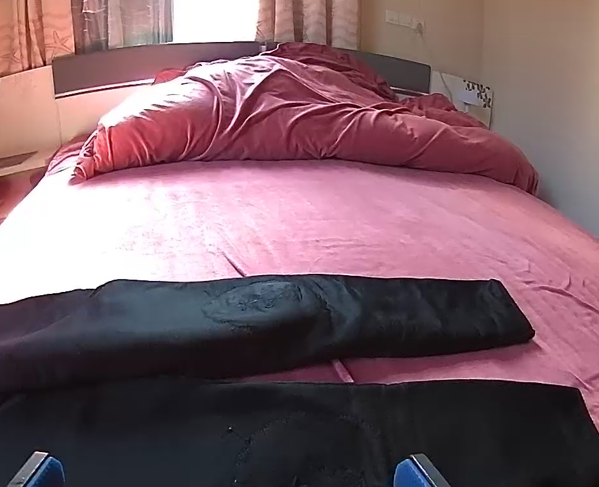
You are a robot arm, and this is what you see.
The photo places the spot at pixel (465, 70) at a depth of 2.27 metres.
The photo places the spot at pixel (375, 41) at a depth of 2.03 metres.
Of the spot at pixel (225, 292) and the spot at pixel (221, 267), the one nearer the lens is the spot at pixel (225, 292).
Given the spot at pixel (527, 142) and the spot at pixel (470, 179), the farther one from the lens is the spot at pixel (527, 142).
The camera sees the spot at pixel (293, 438) at a depth of 0.30 metres.
The estimated distance from the spot at pixel (293, 438) to the spot at pixel (470, 179) is 1.24 metres.
